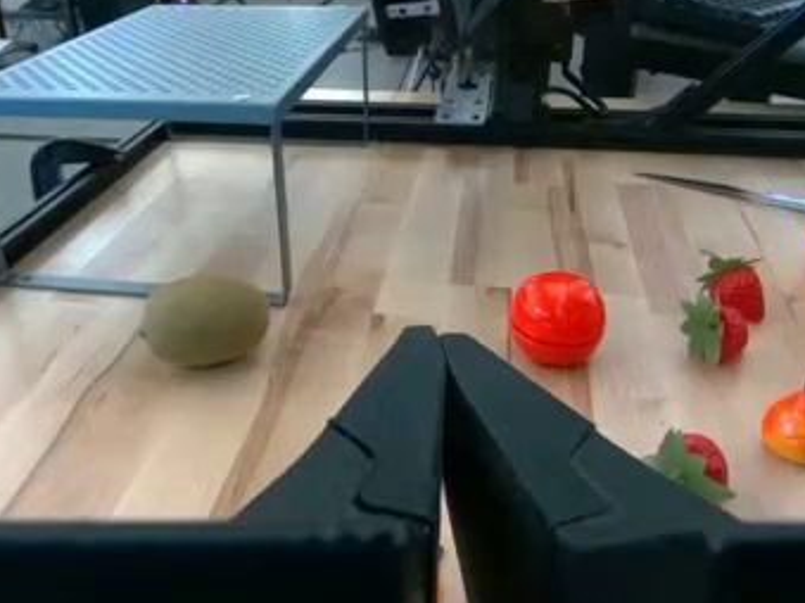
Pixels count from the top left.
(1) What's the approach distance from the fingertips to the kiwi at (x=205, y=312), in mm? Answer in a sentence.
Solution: For the fingertips to be even with the kiwi at (x=205, y=312), the arm must advance 258 mm.
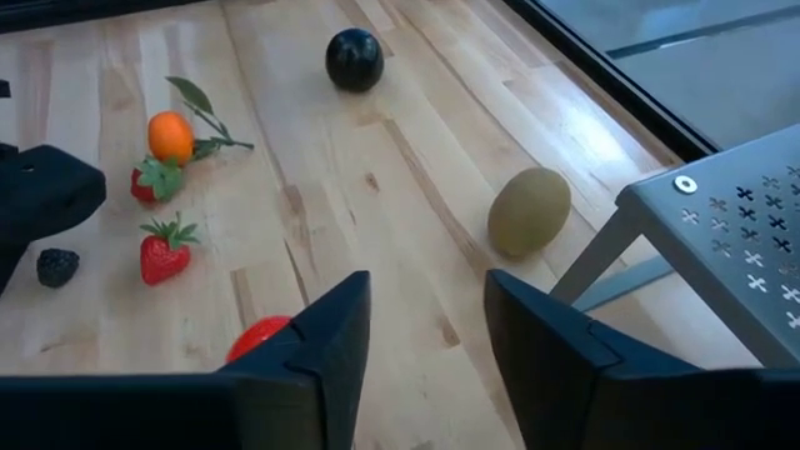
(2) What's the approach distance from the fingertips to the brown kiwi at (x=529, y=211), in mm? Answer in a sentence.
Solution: For the fingertips to be even with the brown kiwi at (x=529, y=211), the arm must advance 171 mm.
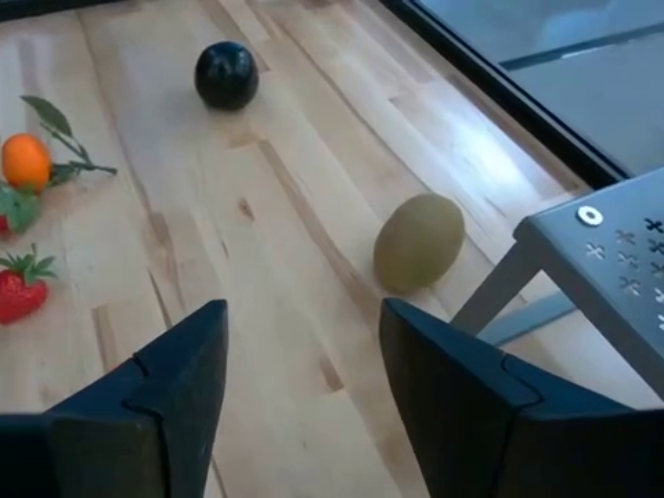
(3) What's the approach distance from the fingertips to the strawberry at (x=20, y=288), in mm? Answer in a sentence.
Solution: For the fingertips to be even with the strawberry at (x=20, y=288), the arm must advance 155 mm.
